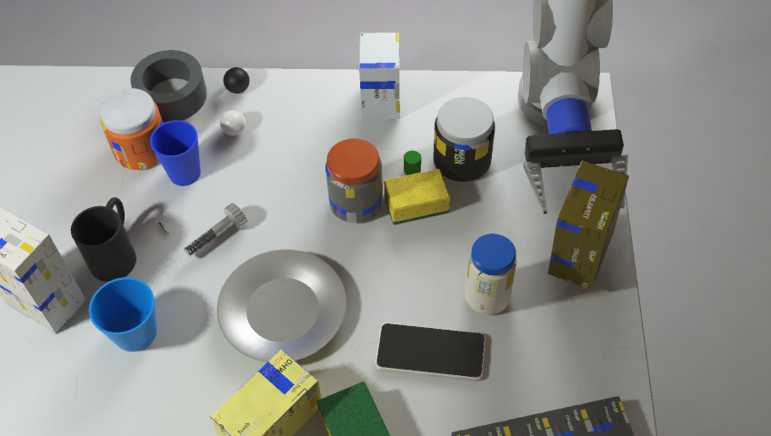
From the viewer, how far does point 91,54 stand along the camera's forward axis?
2491 millimetres

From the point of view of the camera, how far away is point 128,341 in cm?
128.1

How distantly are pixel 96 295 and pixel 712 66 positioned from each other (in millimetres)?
1728

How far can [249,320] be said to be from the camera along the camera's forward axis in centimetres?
133.9

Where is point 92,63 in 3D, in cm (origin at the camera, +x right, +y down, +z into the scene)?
(-75.0, -39.6, 247.3)

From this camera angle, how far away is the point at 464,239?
4.631ft

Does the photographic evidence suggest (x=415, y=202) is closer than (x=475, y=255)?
No

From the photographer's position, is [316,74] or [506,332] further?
[316,74]

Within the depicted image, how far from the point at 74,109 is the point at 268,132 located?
323 millimetres

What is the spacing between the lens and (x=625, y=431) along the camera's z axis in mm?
1223

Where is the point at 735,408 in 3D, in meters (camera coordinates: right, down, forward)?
(0.696, 0.378, 1.920)

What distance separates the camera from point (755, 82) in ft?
7.860

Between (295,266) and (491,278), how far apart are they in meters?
0.293

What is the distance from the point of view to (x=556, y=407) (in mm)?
1264

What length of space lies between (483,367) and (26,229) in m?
0.617

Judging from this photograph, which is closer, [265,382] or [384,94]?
[265,382]

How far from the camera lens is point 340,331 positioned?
133.1cm
